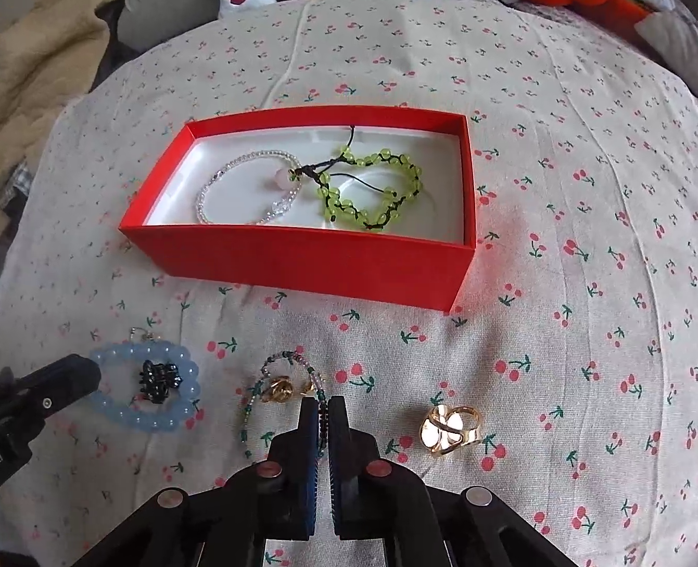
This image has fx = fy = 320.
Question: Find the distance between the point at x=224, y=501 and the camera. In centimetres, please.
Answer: 5.7cm

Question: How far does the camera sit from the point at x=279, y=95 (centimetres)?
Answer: 25.7cm

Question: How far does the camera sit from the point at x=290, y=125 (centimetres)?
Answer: 17.7cm

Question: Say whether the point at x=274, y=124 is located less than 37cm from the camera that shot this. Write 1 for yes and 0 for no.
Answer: 1

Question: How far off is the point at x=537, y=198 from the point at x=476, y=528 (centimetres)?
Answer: 19.6cm

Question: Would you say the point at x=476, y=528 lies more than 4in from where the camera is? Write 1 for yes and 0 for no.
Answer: 0

